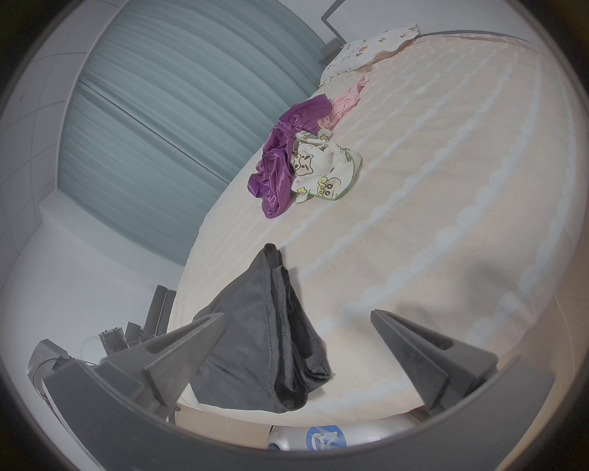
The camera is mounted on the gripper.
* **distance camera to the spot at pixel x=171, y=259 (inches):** 82.8
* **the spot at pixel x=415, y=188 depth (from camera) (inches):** 5.8
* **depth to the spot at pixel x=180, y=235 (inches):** 75.2
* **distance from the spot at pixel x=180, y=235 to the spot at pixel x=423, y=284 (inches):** 97.0
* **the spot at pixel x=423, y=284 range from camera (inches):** 4.2
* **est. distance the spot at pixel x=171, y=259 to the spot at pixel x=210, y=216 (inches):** 65.4
